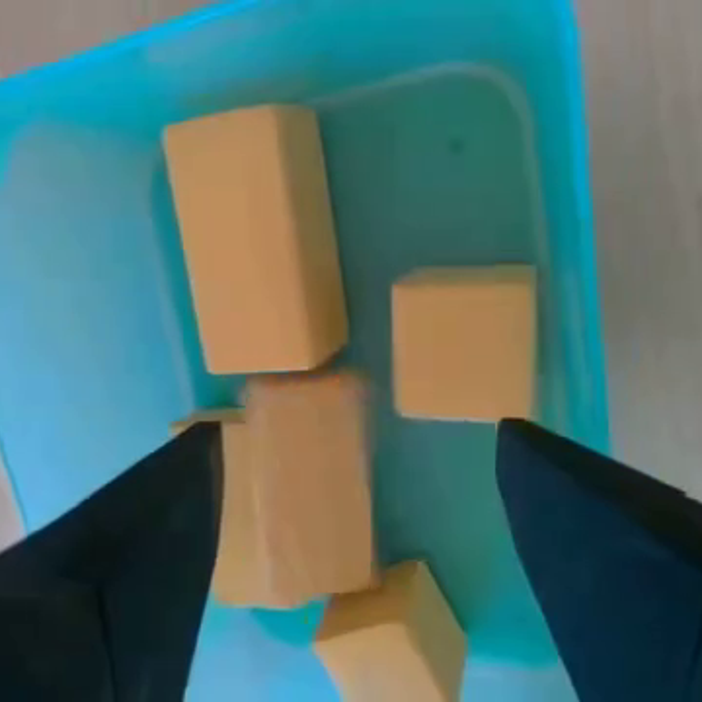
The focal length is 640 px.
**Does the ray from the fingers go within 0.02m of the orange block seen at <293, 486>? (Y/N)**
N

